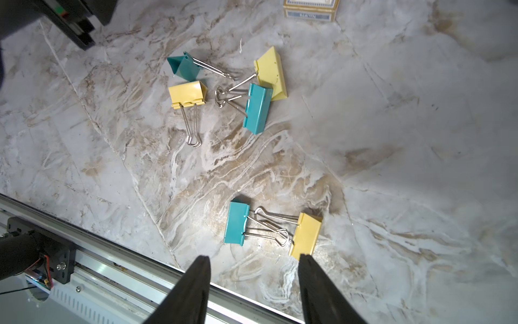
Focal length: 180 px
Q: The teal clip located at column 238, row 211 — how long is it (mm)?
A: 49 mm end to end.
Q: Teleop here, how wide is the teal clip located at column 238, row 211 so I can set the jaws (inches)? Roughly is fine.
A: About 1 in across.
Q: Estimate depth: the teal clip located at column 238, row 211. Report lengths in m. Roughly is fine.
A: 0.23 m from the camera.
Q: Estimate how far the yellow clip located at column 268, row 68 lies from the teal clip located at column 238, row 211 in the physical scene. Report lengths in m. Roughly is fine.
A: About 0.16 m apart.
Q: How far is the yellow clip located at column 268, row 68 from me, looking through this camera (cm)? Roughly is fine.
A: That's 21 cm.
